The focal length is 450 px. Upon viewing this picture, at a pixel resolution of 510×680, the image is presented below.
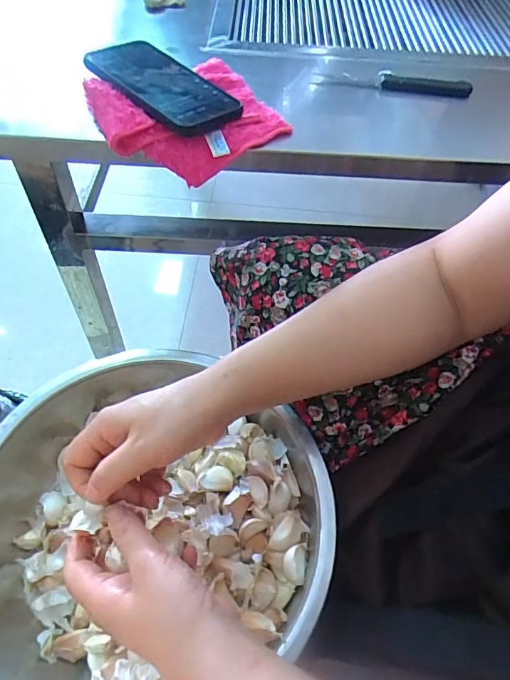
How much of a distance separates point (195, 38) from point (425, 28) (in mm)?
531

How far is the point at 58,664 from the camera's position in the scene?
1.147 ft

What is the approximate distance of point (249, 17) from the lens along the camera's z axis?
747 millimetres

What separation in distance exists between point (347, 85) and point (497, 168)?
17.6cm

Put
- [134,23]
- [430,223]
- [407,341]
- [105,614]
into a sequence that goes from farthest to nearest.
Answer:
[134,23] > [430,223] > [407,341] > [105,614]

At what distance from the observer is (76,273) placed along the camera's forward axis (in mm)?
569

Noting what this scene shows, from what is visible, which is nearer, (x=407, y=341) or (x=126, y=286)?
(x=407, y=341)

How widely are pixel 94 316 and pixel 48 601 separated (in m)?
0.377

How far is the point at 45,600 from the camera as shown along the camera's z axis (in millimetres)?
369

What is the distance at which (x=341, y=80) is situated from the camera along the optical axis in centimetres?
48.5

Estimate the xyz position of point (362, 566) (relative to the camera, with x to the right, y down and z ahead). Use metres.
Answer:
(0.087, 0.182, 0.365)

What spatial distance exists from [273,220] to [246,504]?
0.326m

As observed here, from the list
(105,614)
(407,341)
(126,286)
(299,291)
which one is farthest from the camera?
(126,286)

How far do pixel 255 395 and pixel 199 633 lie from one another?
5.91 inches

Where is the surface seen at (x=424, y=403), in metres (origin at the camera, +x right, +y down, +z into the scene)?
(0.138, 0.052, 0.368)

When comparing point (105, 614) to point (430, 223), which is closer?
point (105, 614)

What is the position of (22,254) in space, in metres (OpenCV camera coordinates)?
(-0.540, -0.199, 1.051)

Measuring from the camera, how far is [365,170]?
42.5 centimetres

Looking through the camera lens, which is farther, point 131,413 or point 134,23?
point 134,23

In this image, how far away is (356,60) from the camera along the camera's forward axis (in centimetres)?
51.3

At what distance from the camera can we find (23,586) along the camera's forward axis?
384 millimetres

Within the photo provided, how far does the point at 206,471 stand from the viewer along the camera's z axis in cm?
40.1

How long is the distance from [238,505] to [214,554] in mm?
43
